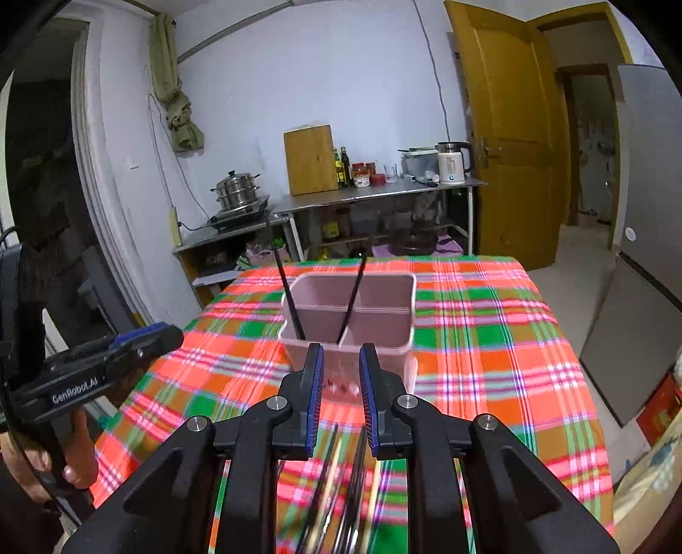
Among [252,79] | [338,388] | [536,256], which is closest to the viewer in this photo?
[338,388]

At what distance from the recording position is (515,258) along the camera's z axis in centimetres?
158.4

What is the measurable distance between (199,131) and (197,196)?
19.16 inches

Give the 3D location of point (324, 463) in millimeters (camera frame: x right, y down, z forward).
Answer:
(-16, 199, 246)

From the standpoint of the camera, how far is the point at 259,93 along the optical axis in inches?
52.82

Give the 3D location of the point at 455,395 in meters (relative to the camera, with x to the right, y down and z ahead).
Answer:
(0.147, 0.137, 0.287)

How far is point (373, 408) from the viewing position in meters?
0.078

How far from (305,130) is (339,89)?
37.2 centimetres

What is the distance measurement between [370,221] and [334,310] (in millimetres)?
1484

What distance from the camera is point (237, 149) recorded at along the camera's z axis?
1525 millimetres

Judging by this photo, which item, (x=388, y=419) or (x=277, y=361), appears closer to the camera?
(x=388, y=419)

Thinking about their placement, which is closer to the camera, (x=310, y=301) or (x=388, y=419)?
(x=388, y=419)

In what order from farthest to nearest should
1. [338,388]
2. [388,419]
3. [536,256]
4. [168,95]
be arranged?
[536,256], [168,95], [338,388], [388,419]

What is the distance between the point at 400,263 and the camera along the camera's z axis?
621mm

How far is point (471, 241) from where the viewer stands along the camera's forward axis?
1.435 m

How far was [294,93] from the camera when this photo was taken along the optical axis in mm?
1362

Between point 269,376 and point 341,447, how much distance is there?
16.4cm

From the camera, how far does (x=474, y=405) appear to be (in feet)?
0.868

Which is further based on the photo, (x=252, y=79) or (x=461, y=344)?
(x=252, y=79)

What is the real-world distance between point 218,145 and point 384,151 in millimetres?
1143

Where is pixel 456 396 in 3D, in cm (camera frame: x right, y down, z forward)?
(14.7, 13.8, 28.5)

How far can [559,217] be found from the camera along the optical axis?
143.4cm

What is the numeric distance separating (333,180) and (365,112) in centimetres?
52.3
